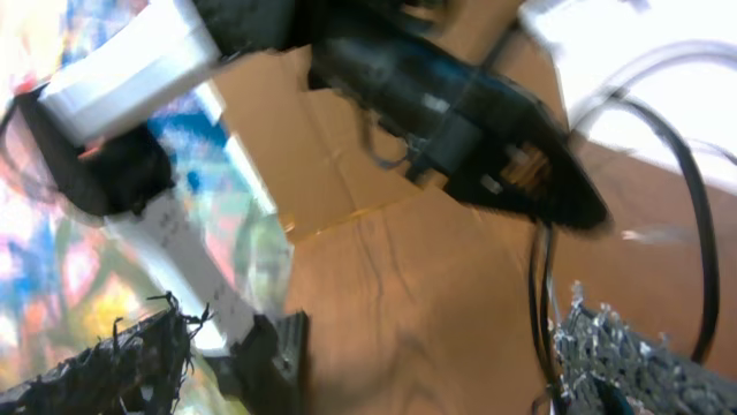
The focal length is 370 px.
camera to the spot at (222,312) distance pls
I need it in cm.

43.6

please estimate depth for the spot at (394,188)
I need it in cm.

102.8

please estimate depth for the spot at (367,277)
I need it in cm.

76.7

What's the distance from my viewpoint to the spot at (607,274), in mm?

530

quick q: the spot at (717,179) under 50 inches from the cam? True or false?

True.

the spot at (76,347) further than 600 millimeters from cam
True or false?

True.

